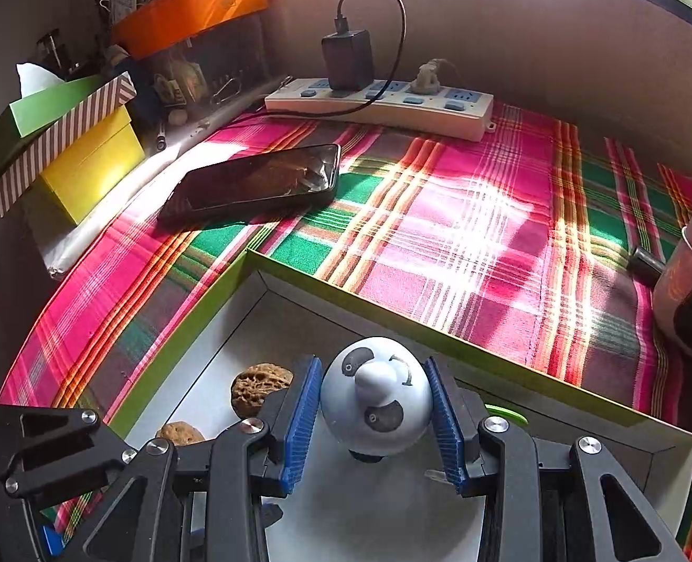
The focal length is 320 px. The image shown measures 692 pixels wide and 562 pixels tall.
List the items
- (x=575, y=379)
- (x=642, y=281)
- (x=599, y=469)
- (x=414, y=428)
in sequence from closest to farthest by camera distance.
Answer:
(x=599, y=469), (x=414, y=428), (x=575, y=379), (x=642, y=281)

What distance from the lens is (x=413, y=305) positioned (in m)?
0.17

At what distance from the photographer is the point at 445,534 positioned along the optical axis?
9.7cm

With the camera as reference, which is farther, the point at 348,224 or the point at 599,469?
the point at 348,224

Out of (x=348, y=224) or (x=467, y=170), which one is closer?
(x=348, y=224)

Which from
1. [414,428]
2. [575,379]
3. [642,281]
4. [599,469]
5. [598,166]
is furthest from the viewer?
[598,166]

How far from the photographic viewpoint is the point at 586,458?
5.3 centimetres

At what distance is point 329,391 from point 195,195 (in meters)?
0.22

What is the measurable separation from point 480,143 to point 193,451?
0.976 feet

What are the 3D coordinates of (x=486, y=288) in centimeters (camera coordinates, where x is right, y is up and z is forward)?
(7.6, -0.4, 16.5)

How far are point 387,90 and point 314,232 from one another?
19.9cm

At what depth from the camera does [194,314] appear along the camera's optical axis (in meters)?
0.14

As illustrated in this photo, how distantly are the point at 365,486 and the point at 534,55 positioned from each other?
44.8cm

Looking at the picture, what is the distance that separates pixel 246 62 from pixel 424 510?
58.6 centimetres

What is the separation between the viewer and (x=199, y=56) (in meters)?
0.35

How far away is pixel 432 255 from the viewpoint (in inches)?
7.24

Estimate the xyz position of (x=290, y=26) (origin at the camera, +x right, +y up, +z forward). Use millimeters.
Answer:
(-101, 420, 407)

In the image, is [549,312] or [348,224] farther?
[348,224]

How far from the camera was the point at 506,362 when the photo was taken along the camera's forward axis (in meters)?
0.10

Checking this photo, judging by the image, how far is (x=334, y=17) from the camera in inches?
14.38

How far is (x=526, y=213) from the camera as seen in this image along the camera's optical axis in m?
0.20

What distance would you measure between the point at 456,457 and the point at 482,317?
0.326ft

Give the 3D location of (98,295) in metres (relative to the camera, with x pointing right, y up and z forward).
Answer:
(-0.213, -0.012, 0.218)
